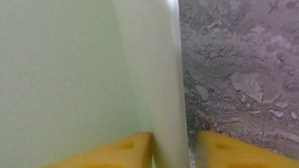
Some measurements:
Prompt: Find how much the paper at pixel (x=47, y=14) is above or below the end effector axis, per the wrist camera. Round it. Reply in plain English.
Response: In the end effector frame, the vertical misalignment between the approach axis and the paper at pixel (x=47, y=14) is 4 centimetres up.

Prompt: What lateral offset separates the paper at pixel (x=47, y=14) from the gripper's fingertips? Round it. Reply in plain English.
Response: Lining my fingers up with the paper at pixel (x=47, y=14) takes a sideways move of 5 centimetres left.

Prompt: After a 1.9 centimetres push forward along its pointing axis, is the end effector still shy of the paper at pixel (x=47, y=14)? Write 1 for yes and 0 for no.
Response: 1

